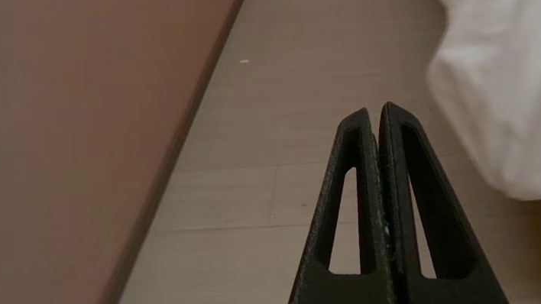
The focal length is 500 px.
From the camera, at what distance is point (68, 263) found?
88.0 cm

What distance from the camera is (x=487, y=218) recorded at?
97.9cm

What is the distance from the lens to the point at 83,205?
934 millimetres

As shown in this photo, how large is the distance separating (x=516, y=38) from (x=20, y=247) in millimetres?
722

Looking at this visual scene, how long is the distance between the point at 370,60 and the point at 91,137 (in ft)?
3.068

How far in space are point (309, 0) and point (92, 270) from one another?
147.3cm

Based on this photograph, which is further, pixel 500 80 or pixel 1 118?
pixel 1 118

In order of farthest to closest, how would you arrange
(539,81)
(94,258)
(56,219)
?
(94,258)
(56,219)
(539,81)

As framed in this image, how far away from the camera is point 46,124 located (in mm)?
850

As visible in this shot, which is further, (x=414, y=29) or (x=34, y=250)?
(x=414, y=29)

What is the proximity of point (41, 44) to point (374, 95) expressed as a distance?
87.4cm

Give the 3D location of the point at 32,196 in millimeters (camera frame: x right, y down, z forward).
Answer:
(-359, 68, 808)

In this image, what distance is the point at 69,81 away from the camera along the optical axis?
916 mm

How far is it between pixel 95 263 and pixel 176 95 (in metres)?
0.563

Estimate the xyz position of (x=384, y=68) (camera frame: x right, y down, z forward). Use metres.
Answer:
(0.363, -0.265, 1.533)

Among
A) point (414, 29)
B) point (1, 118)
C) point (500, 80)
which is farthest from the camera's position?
point (414, 29)

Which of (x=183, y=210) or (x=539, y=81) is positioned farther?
(x=183, y=210)

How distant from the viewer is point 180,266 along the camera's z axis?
1.046m

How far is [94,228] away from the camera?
0.961 metres

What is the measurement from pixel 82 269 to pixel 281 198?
0.432 meters

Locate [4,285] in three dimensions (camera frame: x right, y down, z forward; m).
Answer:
(-0.366, 0.185, 0.739)

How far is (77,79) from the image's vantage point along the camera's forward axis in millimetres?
942

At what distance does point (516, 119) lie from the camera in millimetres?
446
